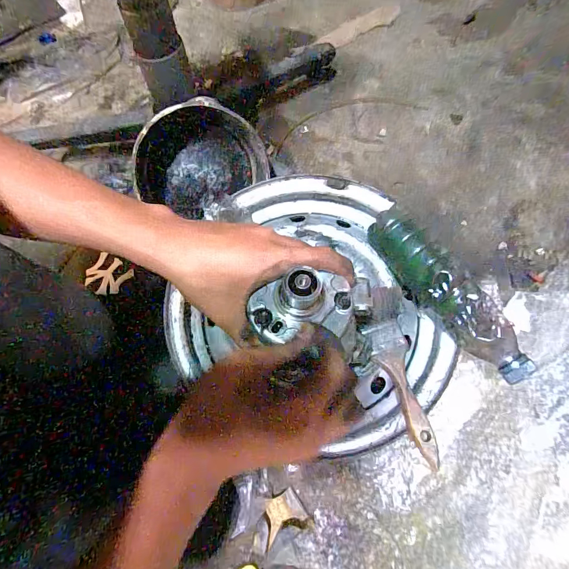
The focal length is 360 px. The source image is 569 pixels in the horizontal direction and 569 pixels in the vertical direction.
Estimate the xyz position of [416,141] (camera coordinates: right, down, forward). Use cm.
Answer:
(26.0, -28.2, 69.9)

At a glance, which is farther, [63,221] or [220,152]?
[220,152]

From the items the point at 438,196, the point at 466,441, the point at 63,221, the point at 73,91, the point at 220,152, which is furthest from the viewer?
the point at 73,91

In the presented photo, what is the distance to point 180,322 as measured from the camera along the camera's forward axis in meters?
0.44

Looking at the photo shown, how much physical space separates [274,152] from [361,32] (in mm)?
382

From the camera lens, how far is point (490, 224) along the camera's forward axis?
630mm

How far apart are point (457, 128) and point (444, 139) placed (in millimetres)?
40

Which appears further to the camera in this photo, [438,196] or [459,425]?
[438,196]

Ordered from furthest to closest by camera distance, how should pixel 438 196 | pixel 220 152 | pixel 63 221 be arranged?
pixel 438 196 > pixel 220 152 > pixel 63 221

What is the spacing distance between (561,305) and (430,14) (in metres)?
0.73

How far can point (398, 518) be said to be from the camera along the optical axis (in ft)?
1.39

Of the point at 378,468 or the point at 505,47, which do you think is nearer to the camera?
the point at 378,468

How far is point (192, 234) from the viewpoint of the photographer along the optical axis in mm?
286

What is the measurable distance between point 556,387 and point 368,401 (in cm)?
31.7

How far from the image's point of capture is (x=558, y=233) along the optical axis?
61.2 centimetres

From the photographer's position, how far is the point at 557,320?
0.50 metres

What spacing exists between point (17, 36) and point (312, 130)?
68.1 centimetres

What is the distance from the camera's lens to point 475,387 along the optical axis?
447mm

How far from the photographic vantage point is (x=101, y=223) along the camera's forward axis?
0.27 m

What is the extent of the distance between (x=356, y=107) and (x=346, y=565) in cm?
77.2

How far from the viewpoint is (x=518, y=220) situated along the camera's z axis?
2.068ft

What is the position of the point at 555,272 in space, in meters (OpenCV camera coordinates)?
(0.435, -0.019, 0.570)

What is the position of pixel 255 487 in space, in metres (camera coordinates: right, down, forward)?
(-0.040, 0.284, 0.497)
